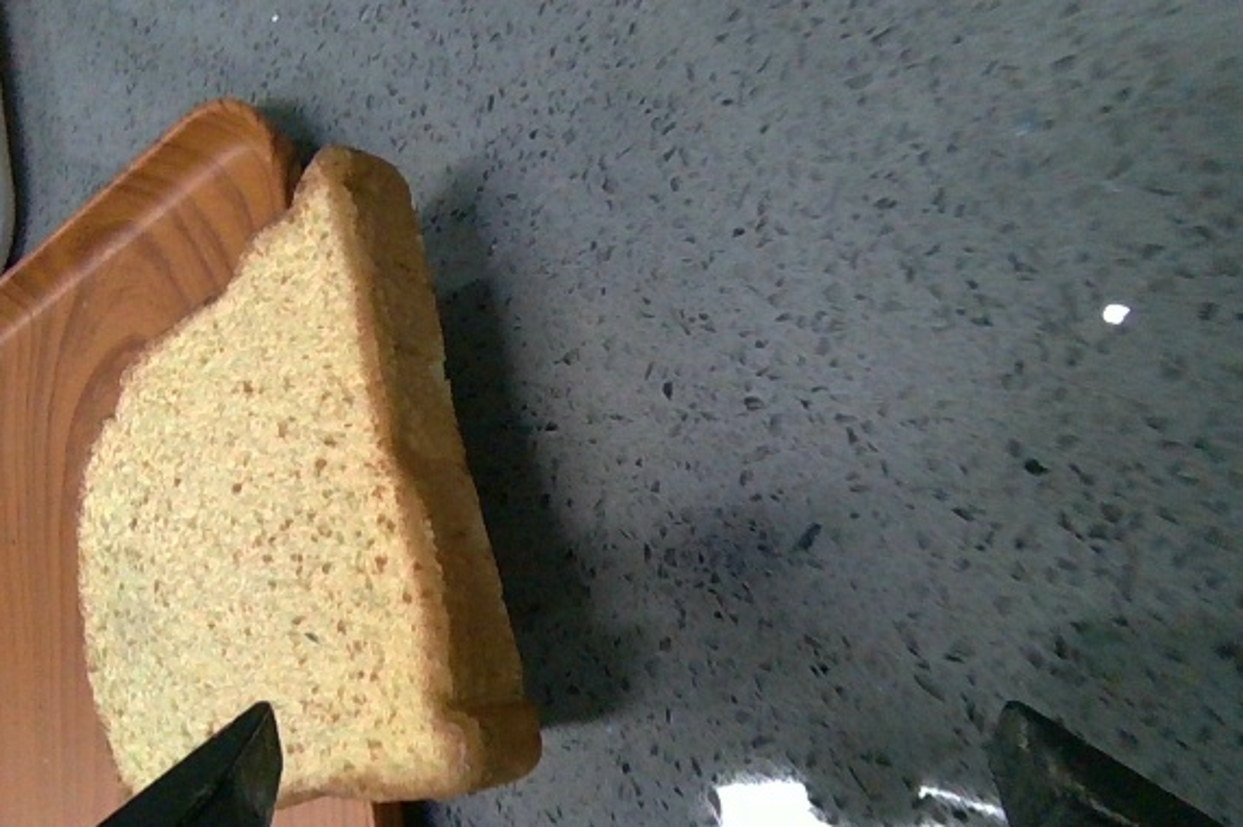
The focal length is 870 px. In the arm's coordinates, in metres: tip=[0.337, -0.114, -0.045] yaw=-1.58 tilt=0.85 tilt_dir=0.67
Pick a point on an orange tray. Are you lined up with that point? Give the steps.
Orange tray: at (16, 390)
Spot straight below the gripper: (776, 697)
Gap right in the picture ≈ -0.264 m
Gap up in the picture ≈ 0.088 m
Picture right, in the arm's axes = (cos(yaw), sin(yaw)) = (cos(-1.58), sin(-1.58)) = (-0.009, -1.000)
Picture up, in the arm's axes = (-sin(yaw), cos(yaw)) = (1.000, -0.009)
Move = gap right * picture right + gap up * picture up = -0.264 * (-0.009, -1.000) + 0.088 * (1.000, -0.009) = (0.090, 0.263) m
Goal = tip + move = (0.337, -0.114) + (0.090, 0.263) = (0.427, 0.149) m
Length of the move = sqrt(0.090^2 + 0.263^2) = 0.278 m
Lined up (within 0.02 m)? 0.278 >= 0.02, so no
